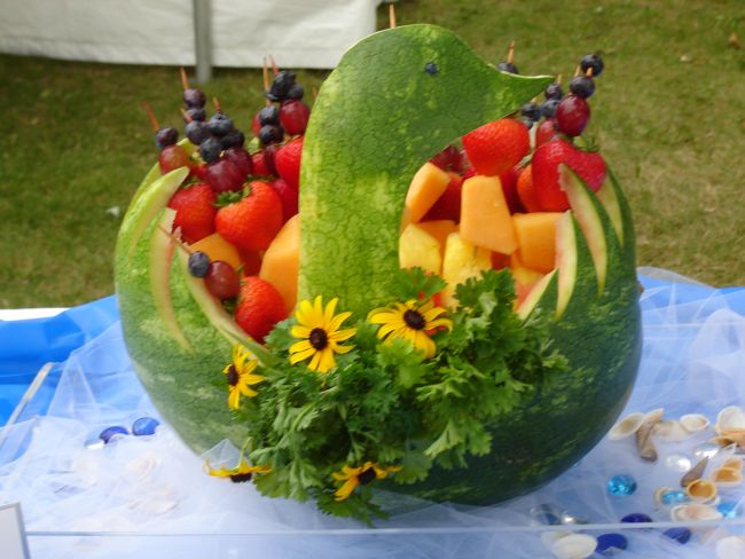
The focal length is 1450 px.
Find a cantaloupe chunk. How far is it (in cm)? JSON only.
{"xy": [284, 261], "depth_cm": 92.5}
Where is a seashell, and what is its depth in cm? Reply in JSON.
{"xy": [695, 512], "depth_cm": 95.4}
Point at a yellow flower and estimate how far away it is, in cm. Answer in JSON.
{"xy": [410, 323], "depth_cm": 85.9}
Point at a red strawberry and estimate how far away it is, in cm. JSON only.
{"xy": [551, 172], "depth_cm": 90.5}
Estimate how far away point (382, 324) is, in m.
0.865
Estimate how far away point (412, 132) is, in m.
0.878
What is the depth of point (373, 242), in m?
0.879
